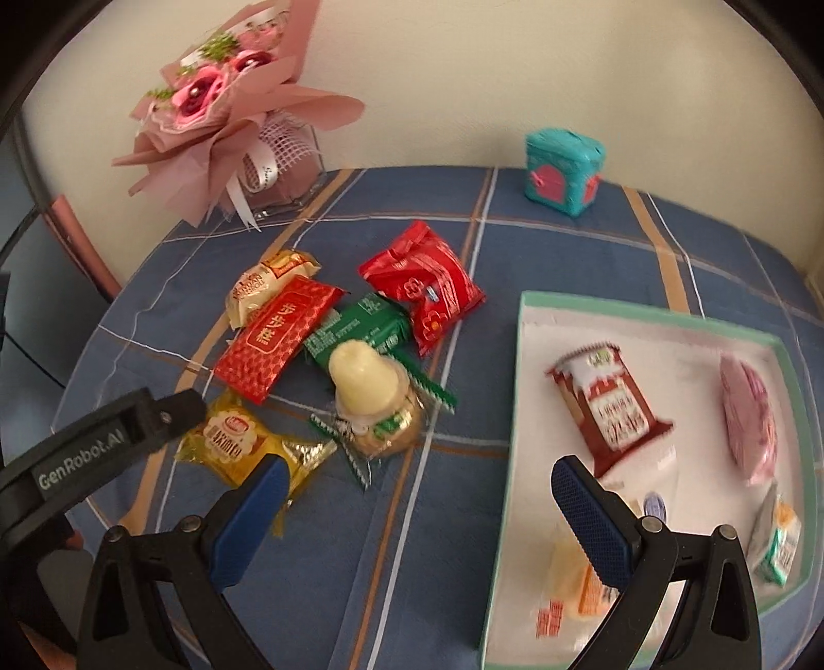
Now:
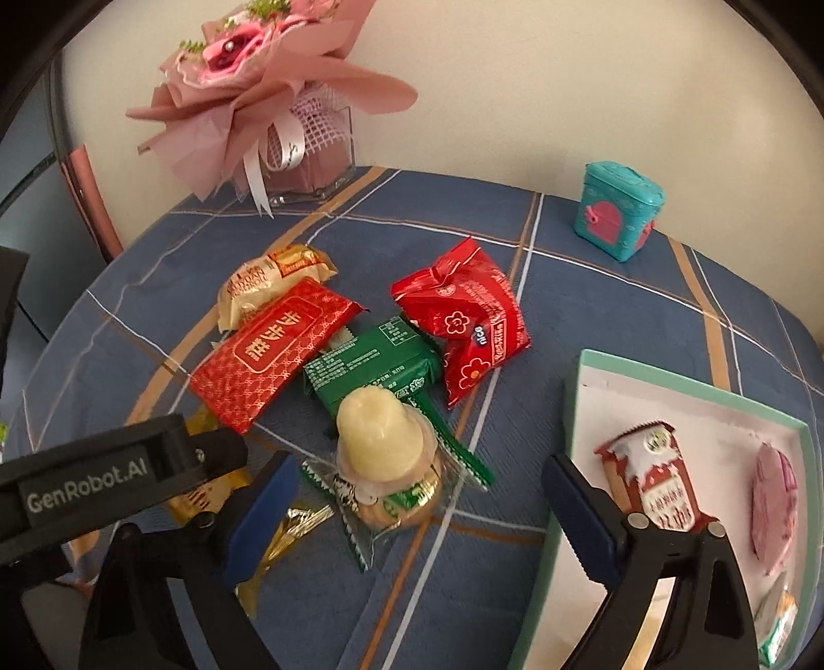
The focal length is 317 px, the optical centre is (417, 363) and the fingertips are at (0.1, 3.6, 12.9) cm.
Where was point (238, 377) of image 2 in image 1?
[253, 359]
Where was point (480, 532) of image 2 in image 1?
[456, 450]
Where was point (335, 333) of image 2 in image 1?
[324, 313]
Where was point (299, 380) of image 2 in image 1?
[302, 354]
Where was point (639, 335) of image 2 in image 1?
[590, 278]
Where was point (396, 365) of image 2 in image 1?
[372, 328]
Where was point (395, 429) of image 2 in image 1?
[373, 368]
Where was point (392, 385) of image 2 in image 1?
[372, 343]
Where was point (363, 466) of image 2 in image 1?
[354, 403]
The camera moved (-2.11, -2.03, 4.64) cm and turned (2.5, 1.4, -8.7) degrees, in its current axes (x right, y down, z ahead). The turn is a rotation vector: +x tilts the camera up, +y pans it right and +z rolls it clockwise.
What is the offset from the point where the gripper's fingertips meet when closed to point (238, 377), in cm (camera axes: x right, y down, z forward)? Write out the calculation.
Match in image 1: (253, 359)
Lens distortion: too large to triangulate
Depth ≈ 16.4 cm
Right of the camera ≈ -10.5 cm
Down from the camera ≈ 0.8 cm
Offset = (right, down, depth) - fingertips = (-10.5, 0.8, 16.4) - (0.1, 3.6, 12.9) = (-10.6, -2.8, 3.5) cm
Would the fingertips close on that exact spot? no
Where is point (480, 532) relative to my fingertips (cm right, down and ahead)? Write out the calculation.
Match in image 1: (456, 450)
Lens distortion: too large to triangulate
Depth ≈ 14.0 cm
Right of the camera ≈ 3.1 cm
Down from the camera ≈ 8.5 cm
Offset = (right, down, depth) - fingertips = (3.1, 8.5, 14.0) - (0.1, 3.6, 12.9) = (3.0, 4.9, 1.1) cm
Would the fingertips close on that exact spot? no
